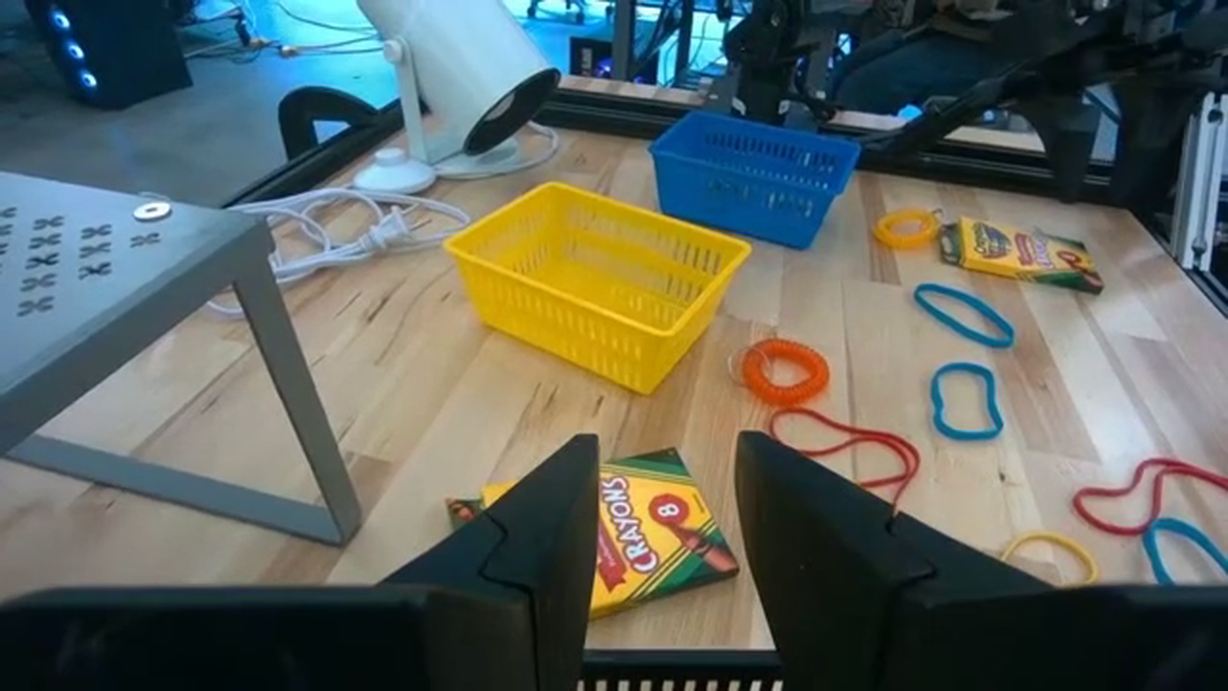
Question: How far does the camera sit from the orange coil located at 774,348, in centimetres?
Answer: It's about 38.7cm away.

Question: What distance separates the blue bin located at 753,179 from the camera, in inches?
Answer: Maybe 18.4in.

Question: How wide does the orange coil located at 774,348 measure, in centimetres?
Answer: That'd be about 5.2cm.

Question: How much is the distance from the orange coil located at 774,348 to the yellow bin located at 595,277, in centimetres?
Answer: My estimate is 13.5cm.

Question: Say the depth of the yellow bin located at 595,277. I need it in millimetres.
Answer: Approximately 440mm.

